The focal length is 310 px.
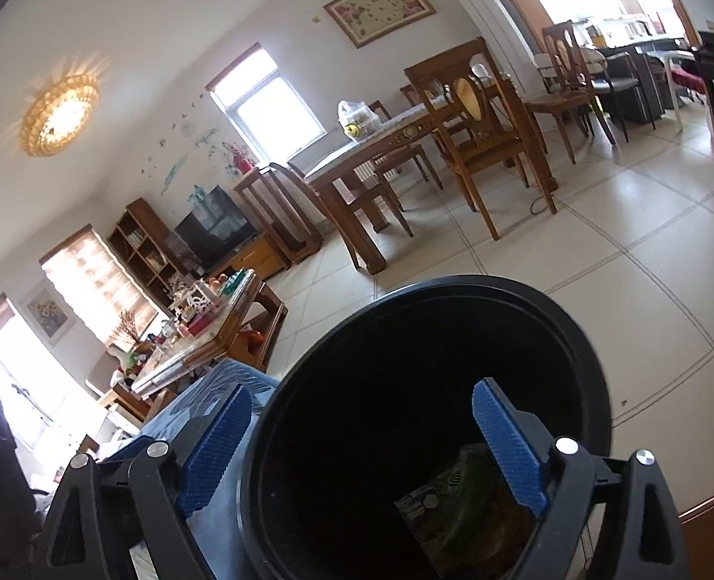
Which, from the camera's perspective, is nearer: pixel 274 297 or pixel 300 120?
pixel 274 297

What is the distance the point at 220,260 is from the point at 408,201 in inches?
90.62

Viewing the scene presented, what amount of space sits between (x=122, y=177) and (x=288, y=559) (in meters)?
4.818

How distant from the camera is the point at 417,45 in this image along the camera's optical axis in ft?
7.661

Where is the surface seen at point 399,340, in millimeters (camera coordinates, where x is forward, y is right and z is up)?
(277, 38, -46)

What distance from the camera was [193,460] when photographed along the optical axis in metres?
0.064

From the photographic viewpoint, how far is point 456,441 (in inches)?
12.58

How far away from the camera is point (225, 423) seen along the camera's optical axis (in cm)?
8.7

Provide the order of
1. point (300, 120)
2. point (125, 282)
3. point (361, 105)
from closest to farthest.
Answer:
1. point (361, 105)
2. point (300, 120)
3. point (125, 282)

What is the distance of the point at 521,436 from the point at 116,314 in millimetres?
4494

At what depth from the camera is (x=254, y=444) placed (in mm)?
225

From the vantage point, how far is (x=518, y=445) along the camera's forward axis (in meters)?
0.069

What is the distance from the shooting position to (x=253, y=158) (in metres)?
2.998

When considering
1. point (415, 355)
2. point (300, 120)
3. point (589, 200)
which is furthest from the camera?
point (300, 120)

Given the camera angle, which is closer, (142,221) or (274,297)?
(274,297)

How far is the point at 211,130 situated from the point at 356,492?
12.321 ft

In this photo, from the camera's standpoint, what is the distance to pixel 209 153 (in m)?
3.093

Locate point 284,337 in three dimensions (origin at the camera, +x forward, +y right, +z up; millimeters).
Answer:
(2079, -496, -324)

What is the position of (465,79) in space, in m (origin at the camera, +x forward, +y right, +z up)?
(1.076, 0.467, 0.933)

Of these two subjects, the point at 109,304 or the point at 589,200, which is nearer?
the point at 589,200

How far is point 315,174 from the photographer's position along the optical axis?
1696mm

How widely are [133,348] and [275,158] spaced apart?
282.0 centimetres

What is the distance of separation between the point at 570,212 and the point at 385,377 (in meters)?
1.529
